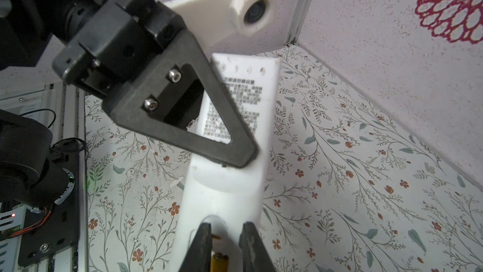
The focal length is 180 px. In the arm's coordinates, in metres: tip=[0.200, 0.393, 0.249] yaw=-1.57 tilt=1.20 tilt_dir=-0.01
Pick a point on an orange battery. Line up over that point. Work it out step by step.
Orange battery: pixel (218, 269)
Going straight down, the gripper lands at: (225, 232)
Gap right in the image ~ -0.003 m
Gap up in the image ~ -0.014 m
Image right, in the arm's axes = (cos(yaw), sin(yaw)) = (cos(-1.57), sin(-1.57)) = (0.001, -1.000)
Image up, in the arm's axes = (-sin(yaw), cos(yaw)) = (1.000, 0.001)
Move = gap right * image right + gap up * image up = -0.003 * (0.001, -1.000) + (-0.014) * (1.000, 0.001) = (-0.014, 0.003) m
New position = tip + move = (0.200, 0.393) + (-0.014, 0.003) = (0.186, 0.396) m
Length of the move = sqrt((-0.014)**2 + 0.003**2) = 0.014 m
Lined up already (within 0.02 m)? 0.014 < 0.02, so yes
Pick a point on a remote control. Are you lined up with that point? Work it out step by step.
Remote control: pixel (228, 193)
Going straight down, the gripper lands at: (225, 232)
Gap right in the image ~ 0.002 m
Gap up in the image ~ 0.015 m
Image right, in the arm's axes = (cos(yaw), sin(yaw)) = (cos(-1.57), sin(-1.57)) = (0.001, -1.000)
Image up, in the arm's axes = (-sin(yaw), cos(yaw)) = (1.000, 0.001)
Move = gap right * image right + gap up * image up = 0.002 * (0.001, -1.000) + 0.015 * (1.000, 0.001) = (0.015, -0.002) m
New position = tip + move = (0.200, 0.393) + (0.015, -0.002) = (0.215, 0.391) m
Length of the move = sqrt(0.015**2 + (-0.002)**2) = 0.015 m
Lined up (within 0.02 m)? 0.015 < 0.02, so yes
